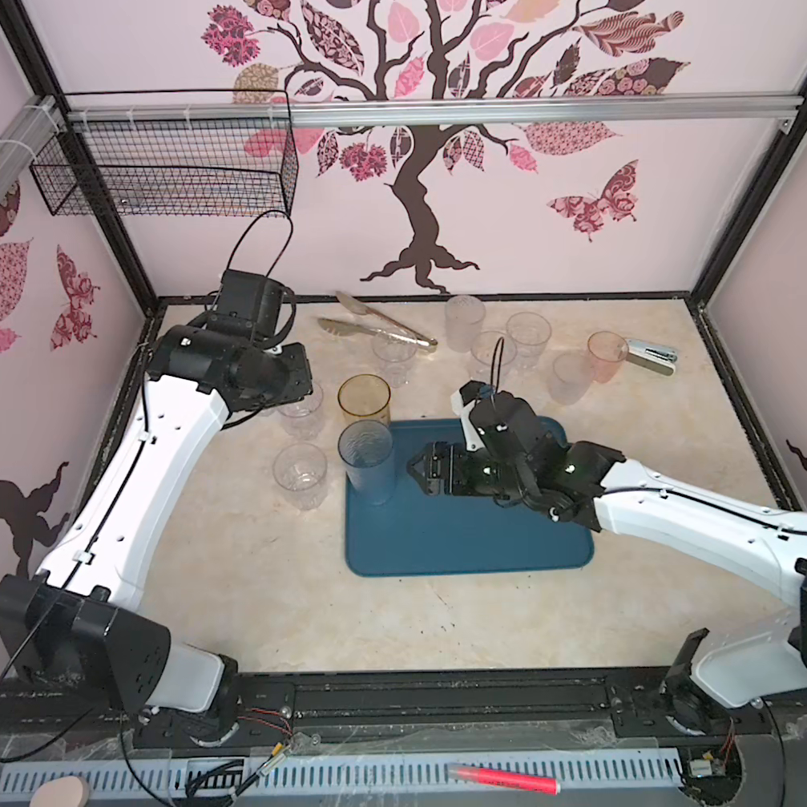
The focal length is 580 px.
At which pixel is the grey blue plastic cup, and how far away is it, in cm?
(365, 446), 91.0 cm
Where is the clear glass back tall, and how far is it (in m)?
(465, 315), 1.119 m
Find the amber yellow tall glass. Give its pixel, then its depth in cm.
(361, 395), 91.9 cm
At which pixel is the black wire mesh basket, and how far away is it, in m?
(234, 167), 0.811 m
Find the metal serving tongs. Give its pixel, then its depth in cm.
(342, 328), 116.9 cm
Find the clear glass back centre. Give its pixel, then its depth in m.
(396, 357), 1.120 m
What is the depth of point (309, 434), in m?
1.034
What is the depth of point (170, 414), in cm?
48.3
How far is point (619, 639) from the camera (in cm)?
82.3
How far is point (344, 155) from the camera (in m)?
1.027
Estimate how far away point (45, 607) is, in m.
0.445
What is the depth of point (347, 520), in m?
0.914
